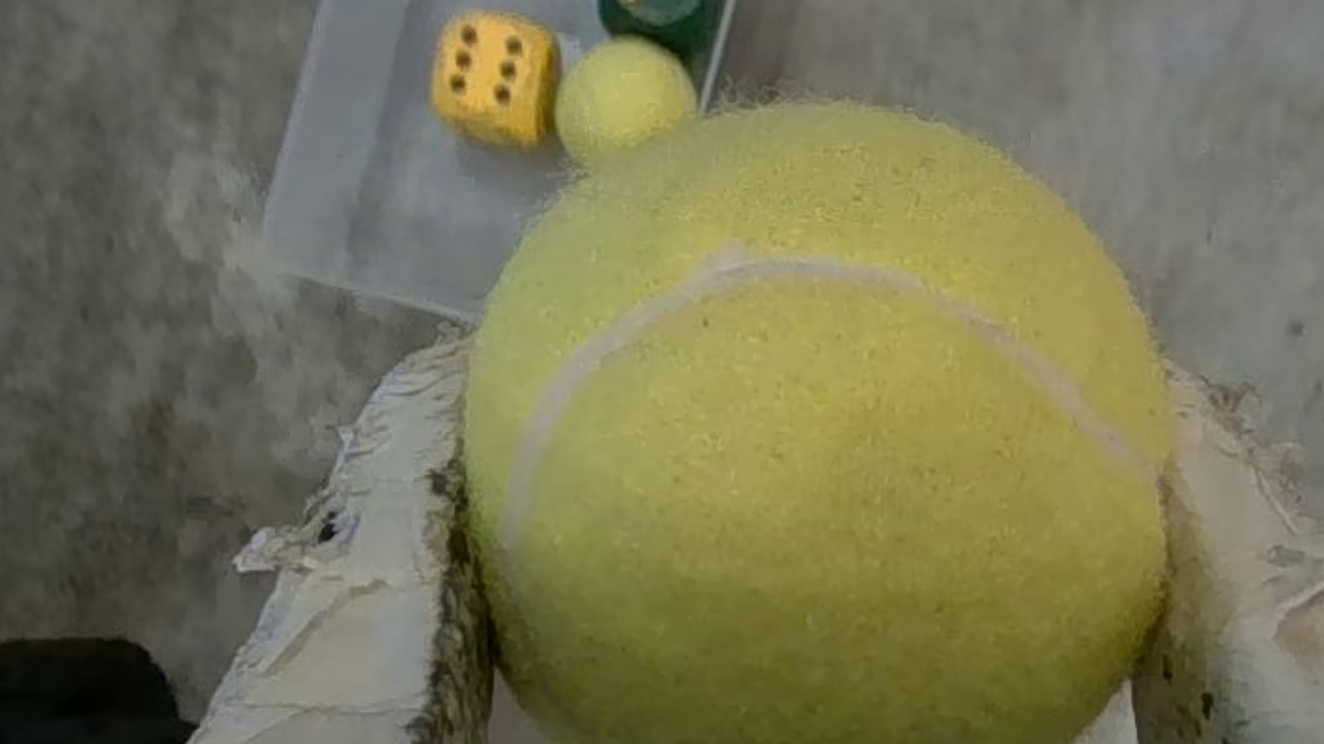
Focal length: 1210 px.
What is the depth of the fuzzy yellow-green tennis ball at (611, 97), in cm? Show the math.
Actual span ≈ 6.2 cm
Opposite edges: (557, 124), (681, 64)
Apparent span = √((681 - 557)² + (124 - 64)²) = 138 px
Depth = focal length × actual span / apparent span = 1210 × 6.2 / 138 = 54.4 cm
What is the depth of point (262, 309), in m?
0.614
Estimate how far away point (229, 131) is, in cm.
61.4
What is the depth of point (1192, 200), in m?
0.583
